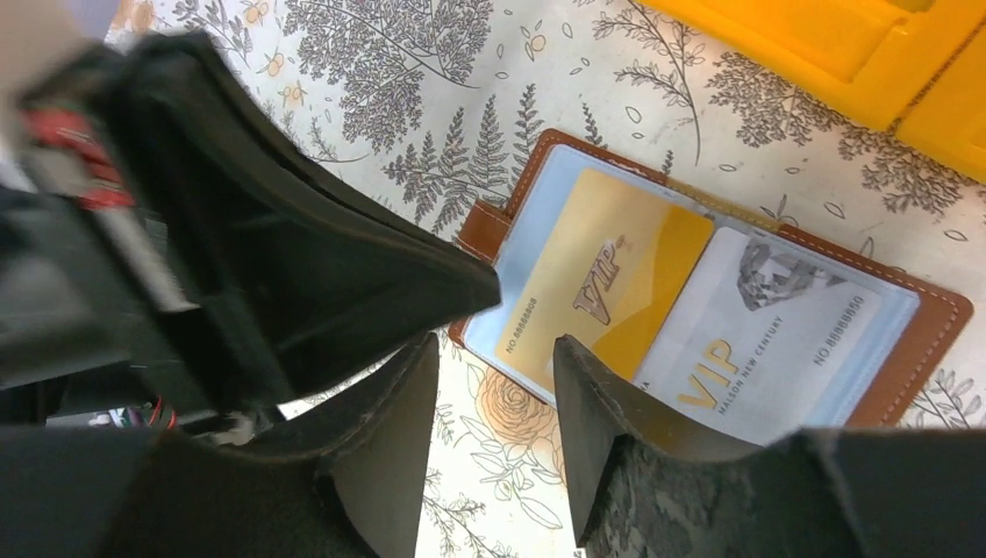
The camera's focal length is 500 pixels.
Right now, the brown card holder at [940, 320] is 5.3 inches from the gripper tips.
